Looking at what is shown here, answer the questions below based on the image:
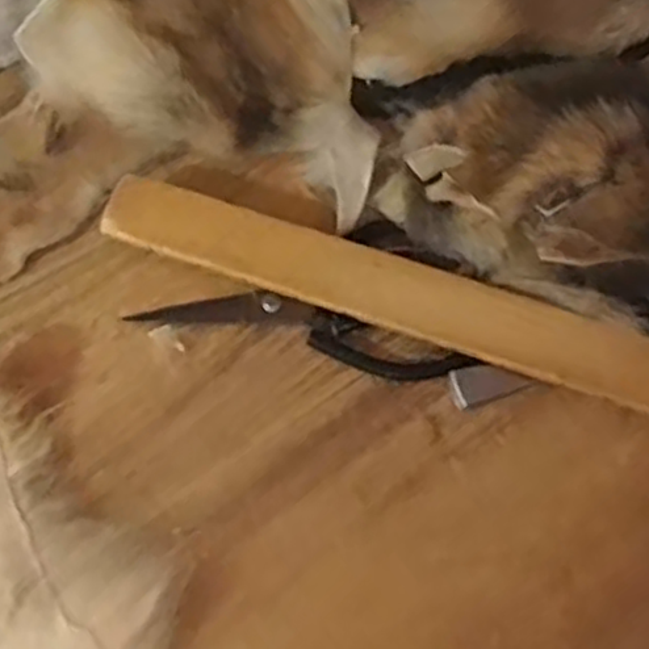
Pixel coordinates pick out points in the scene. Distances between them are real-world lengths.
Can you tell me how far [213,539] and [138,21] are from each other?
1.116 ft

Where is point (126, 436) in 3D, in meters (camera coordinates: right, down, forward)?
(-0.117, 0.065, 0.521)

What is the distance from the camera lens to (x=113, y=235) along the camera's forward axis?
554 mm

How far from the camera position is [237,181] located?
23.06 inches

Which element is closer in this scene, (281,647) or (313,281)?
(281,647)

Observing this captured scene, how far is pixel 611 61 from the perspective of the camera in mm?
564

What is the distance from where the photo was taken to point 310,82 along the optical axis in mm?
603

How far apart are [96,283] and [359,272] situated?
0.17 m

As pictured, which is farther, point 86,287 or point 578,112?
point 86,287

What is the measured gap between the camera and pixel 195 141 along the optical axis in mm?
580

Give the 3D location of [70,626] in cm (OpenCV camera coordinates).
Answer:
(-12.9, 15.1, 45.8)

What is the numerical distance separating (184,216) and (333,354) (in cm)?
13.1

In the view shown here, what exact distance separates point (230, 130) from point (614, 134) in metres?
0.25

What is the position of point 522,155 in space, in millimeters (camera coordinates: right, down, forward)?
(116, -100, 497)

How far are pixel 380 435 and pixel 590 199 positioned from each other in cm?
18.6

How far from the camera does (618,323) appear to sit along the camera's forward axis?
516 millimetres

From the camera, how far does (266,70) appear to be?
23.40 inches

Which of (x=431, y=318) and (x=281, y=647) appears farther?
(x=431, y=318)

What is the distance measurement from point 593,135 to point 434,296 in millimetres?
134

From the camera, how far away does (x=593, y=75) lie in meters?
0.56

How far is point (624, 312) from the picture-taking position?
0.51m
